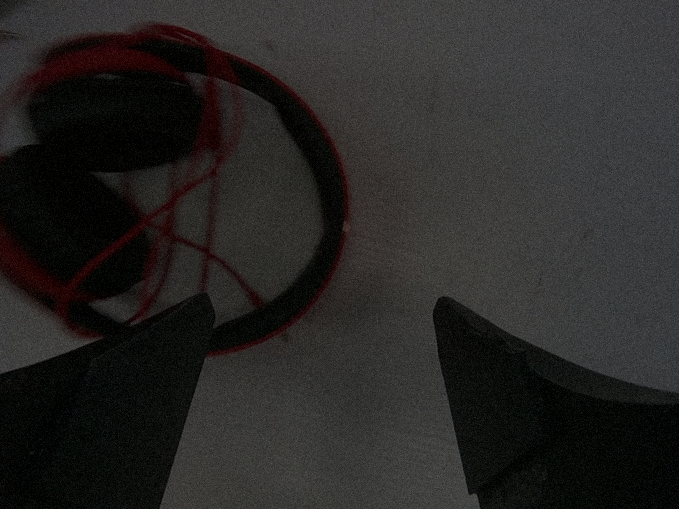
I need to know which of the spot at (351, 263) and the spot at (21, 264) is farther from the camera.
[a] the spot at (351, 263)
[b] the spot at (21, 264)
a
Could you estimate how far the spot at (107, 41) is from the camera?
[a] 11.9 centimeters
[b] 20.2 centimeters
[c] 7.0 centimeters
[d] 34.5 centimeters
b
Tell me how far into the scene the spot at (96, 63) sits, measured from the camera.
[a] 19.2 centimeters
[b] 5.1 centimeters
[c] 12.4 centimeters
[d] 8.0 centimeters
a
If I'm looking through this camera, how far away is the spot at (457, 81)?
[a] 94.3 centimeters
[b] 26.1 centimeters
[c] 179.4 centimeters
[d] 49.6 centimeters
b
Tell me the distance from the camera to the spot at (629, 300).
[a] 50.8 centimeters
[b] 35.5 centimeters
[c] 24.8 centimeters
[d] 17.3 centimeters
c
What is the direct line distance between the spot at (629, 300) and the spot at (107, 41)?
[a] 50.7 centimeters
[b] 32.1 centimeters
b
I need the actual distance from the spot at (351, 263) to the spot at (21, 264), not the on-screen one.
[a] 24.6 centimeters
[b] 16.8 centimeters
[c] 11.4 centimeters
b
